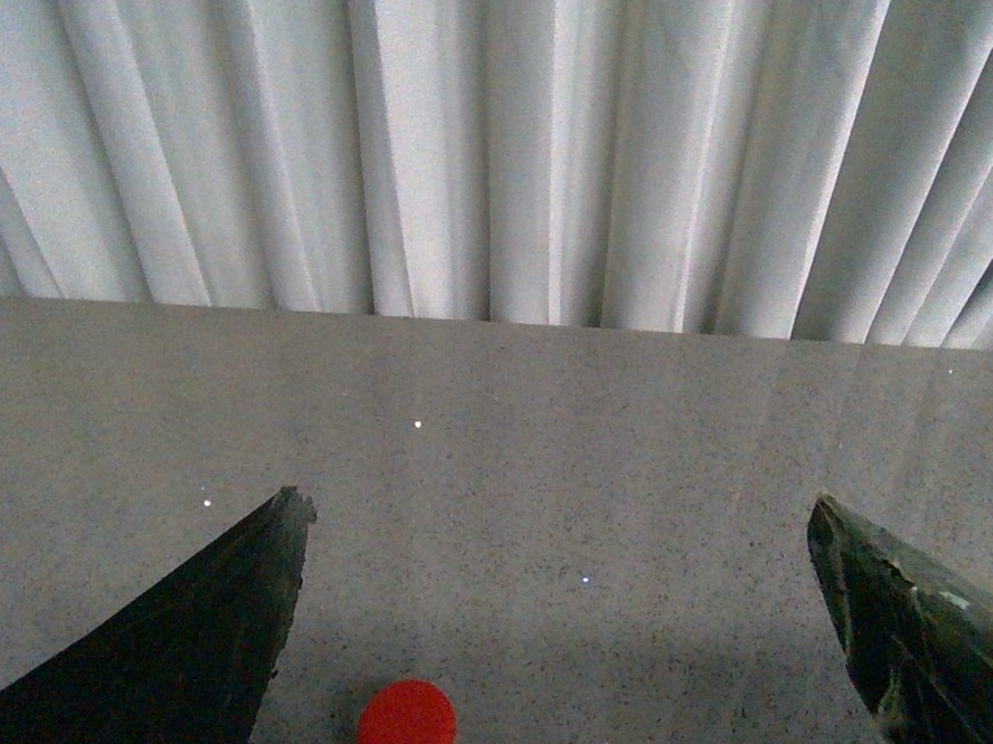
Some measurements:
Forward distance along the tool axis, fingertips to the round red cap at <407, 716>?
~6.2 cm
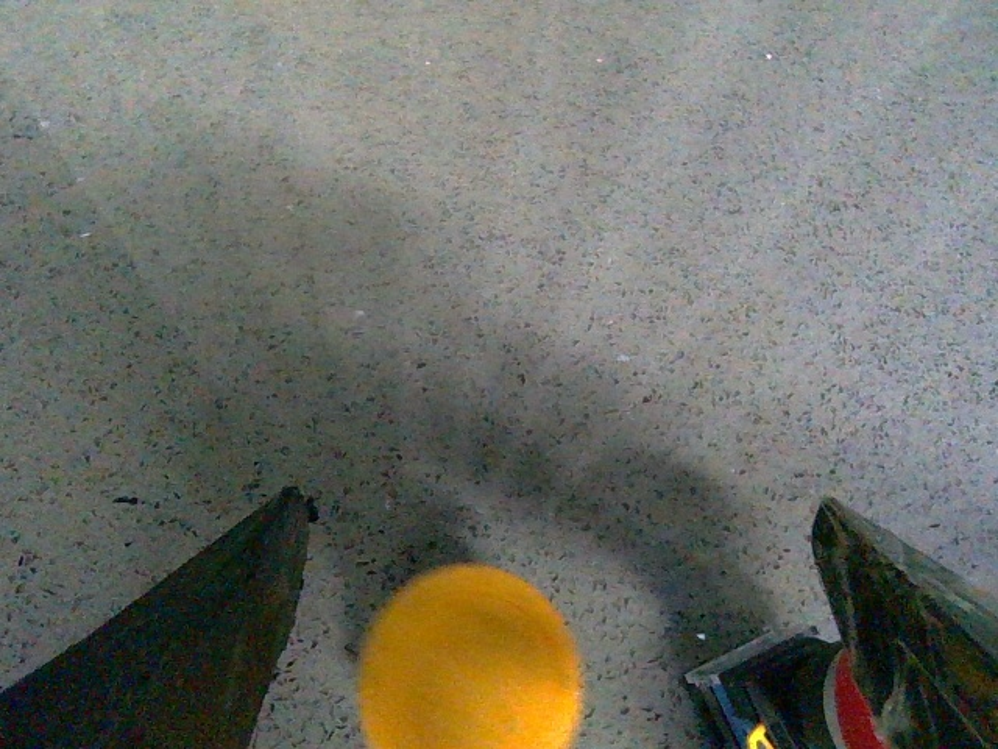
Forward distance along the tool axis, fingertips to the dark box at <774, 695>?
~0.9 cm
